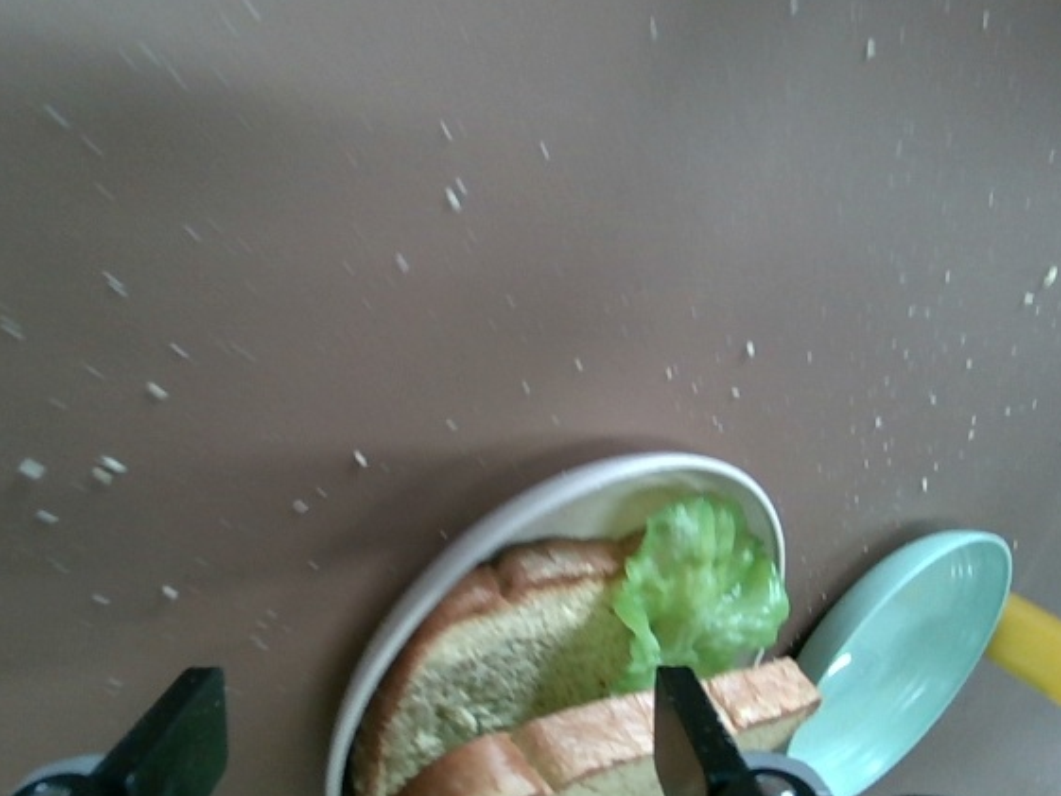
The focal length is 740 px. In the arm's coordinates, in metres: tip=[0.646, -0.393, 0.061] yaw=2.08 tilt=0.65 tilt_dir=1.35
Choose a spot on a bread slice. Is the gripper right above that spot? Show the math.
Bread slice: at (560, 783)
Going straight down, the gripper lands at: (340, 521)
Error right in the image ≈ 0.027 m
Error up in the image ≈ -0.045 m
Image right, in the arm's axes = (cos(yaw), sin(yaw)) = (cos(2.08), sin(2.08)) = (-0.487, 0.873)
Image up, in the arm's axes = (-sin(yaw), cos(yaw)) = (-0.873, -0.487)
Move = error right × image right + error up × image up = 0.027 × (-0.487, 0.873) + (-0.045) × (-0.873, -0.487) = (0.026, 0.045) m
Goal = tip + move = (0.646, -0.393) + (0.026, 0.045) = (0.672, -0.348) m
Distance to move = √(0.026² + 0.045²) = 0.052 m
Lined up (within 0.02 m)? 0.052 ≥ 0.02, so no
